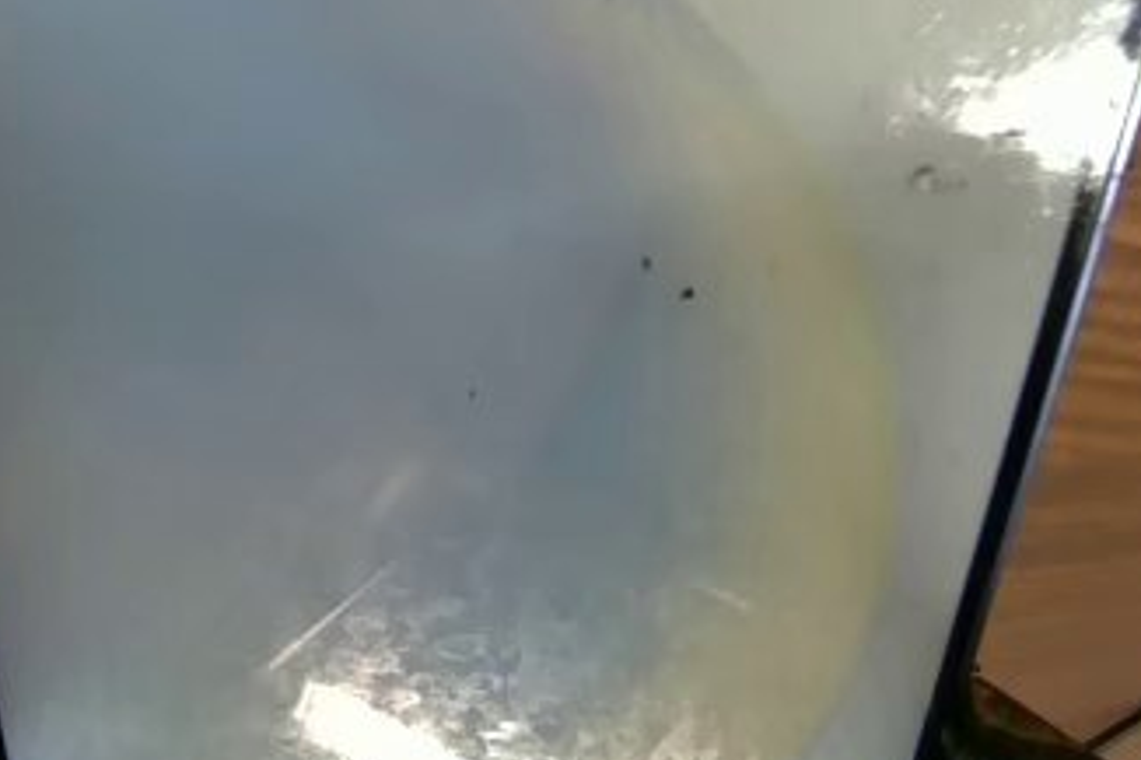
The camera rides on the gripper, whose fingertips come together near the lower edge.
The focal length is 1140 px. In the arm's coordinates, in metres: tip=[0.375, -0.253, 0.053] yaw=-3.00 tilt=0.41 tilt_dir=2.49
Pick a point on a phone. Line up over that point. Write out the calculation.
Phone: at (491, 61)
Where the gripper would land: (456, 728)
Offset right in the image ≈ 0.005 m
Offset up in the image ≈ 0.055 m
Image right, in the arm's axes = (cos(yaw), sin(yaw)) = (cos(-3.00), sin(-3.00)) = (-0.990, -0.141)
Image up, in the arm's axes = (-sin(yaw), cos(yaw)) = (0.141, -0.990)
Move = offset right × image right + offset up × image up = 0.005 × (-0.990, -0.141) + 0.055 × (0.141, -0.990) = (0.003, -0.055) m
Goal = tip + move = (0.375, -0.253) + (0.003, -0.055) = (0.378, -0.308) m
Length of the move = √(0.003² + (-0.055)²) = 0.055 m
Lined up already (within 0.02 m)? 0.055 ≥ 0.02, so no
